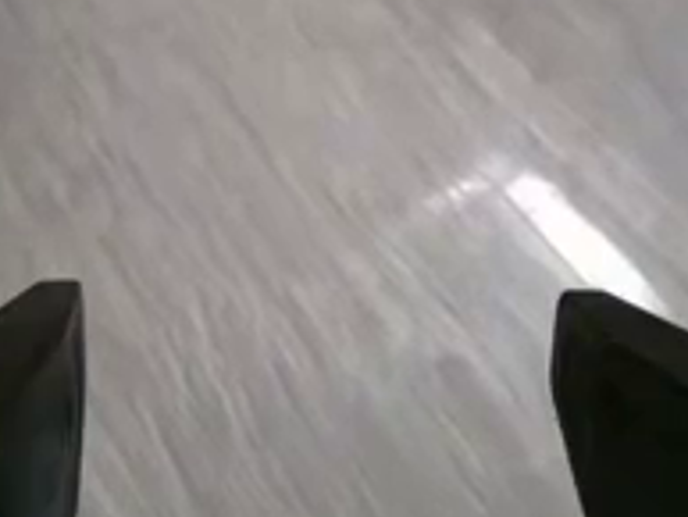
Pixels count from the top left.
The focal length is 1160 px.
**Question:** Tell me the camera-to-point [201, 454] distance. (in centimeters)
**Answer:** 27.9 centimeters

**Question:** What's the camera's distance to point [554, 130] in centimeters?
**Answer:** 28.8 centimeters

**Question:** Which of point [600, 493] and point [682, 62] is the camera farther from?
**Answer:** point [682, 62]

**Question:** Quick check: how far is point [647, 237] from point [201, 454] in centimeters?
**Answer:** 11.7 centimeters

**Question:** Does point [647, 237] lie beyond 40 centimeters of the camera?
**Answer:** no

